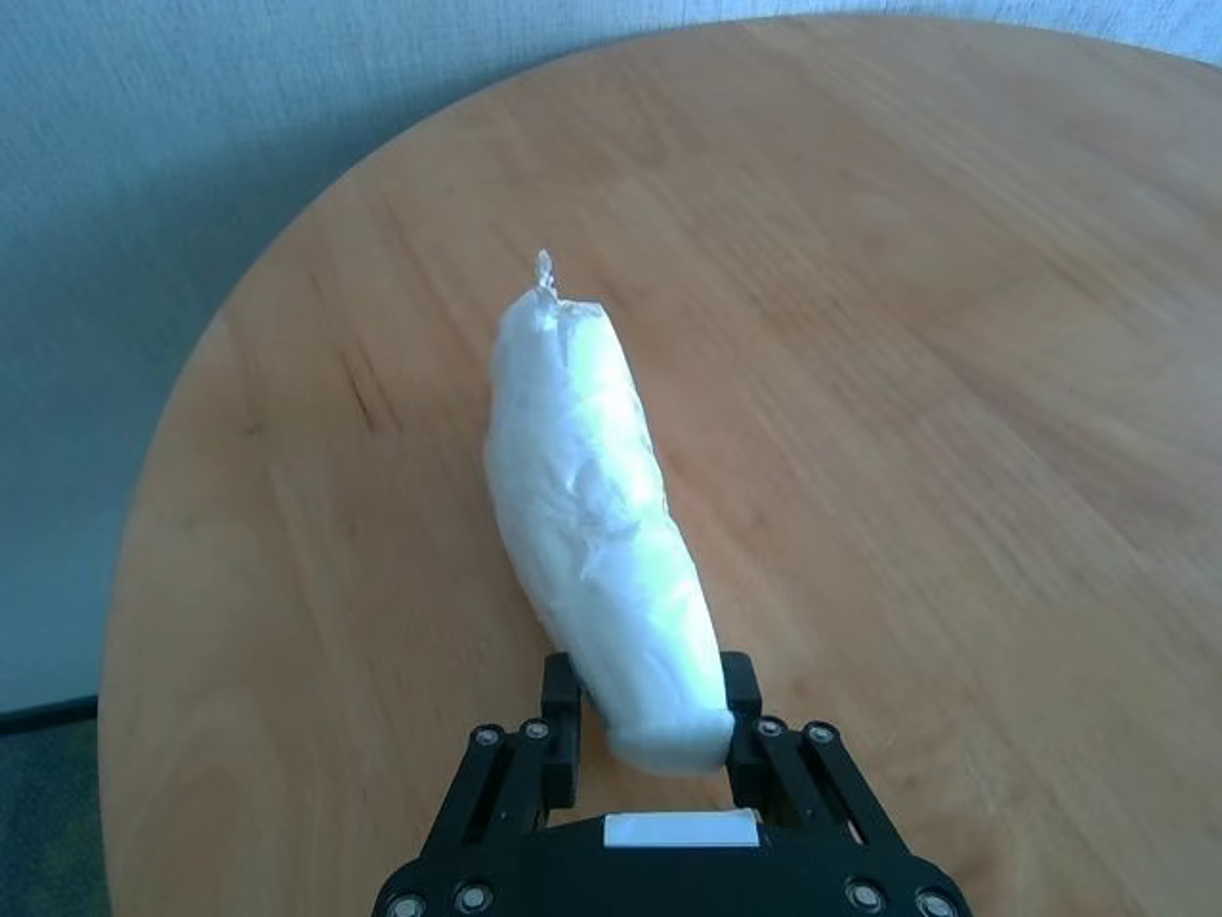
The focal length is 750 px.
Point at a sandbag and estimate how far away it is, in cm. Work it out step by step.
Position in the image: (590, 514)
Endpoints: (507, 549), (667, 497)
Size in pixels = sqrt((667 - 507)^2 + (549 - 497)^2) = 168 px
True size ≈ 4.1 cm
Depth = focal length * true size / size in pixels = 750 * 4.1 / 168 = 18.3 cm
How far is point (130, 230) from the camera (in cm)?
44.7
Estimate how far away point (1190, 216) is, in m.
0.321
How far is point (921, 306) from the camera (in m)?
0.288
